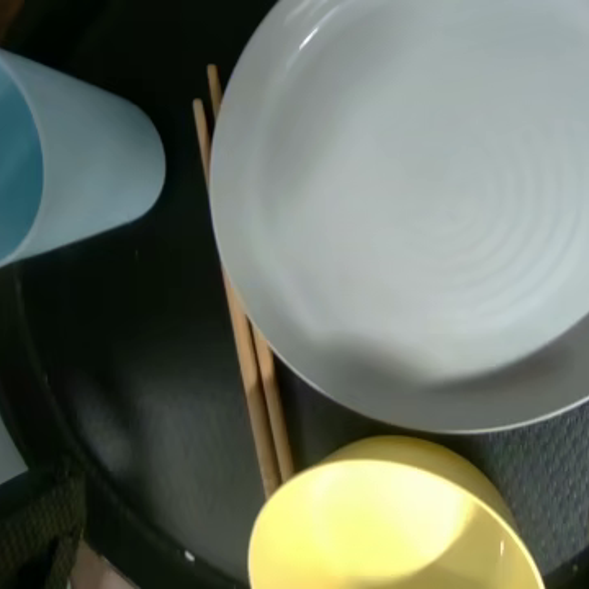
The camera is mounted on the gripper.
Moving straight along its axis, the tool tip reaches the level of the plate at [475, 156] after 138 millimeters.
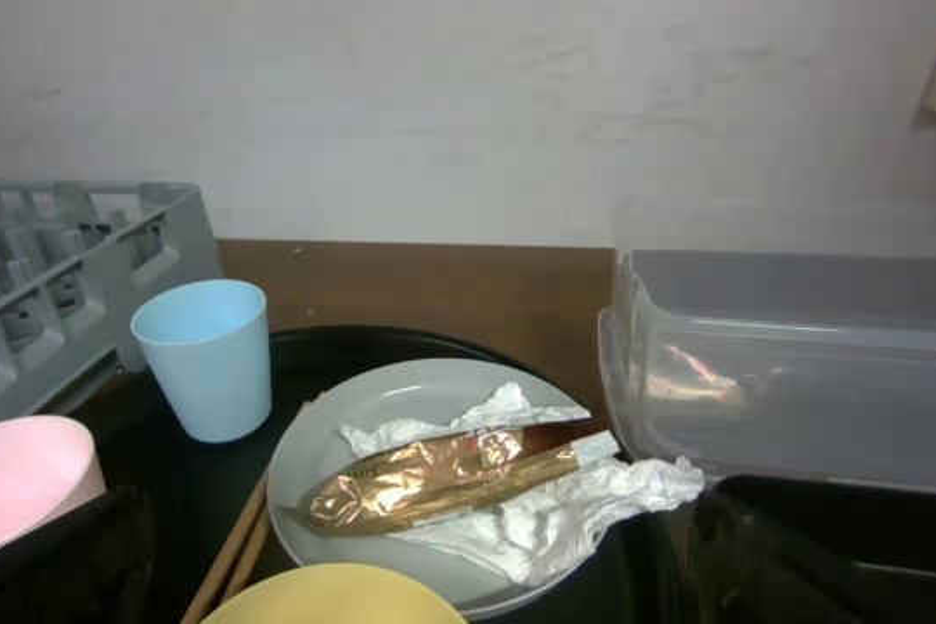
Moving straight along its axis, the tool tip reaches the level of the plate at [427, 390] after 254 millimeters.
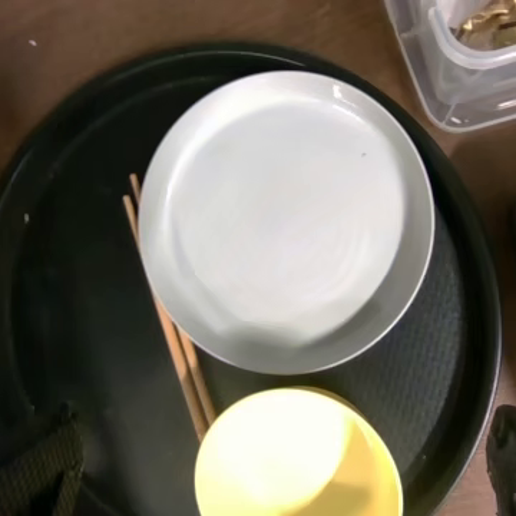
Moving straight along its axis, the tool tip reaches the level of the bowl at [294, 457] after 150 millimeters.
